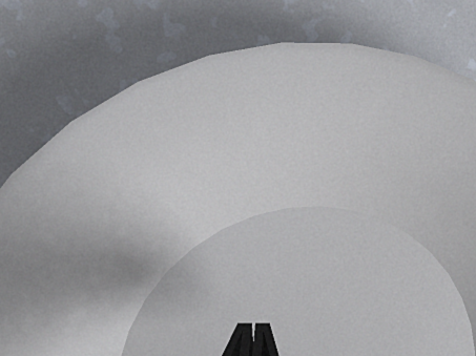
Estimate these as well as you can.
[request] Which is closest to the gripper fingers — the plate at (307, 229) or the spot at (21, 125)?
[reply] the plate
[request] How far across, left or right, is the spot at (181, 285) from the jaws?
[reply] 0.022 m to the left
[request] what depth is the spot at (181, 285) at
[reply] 0.138 m
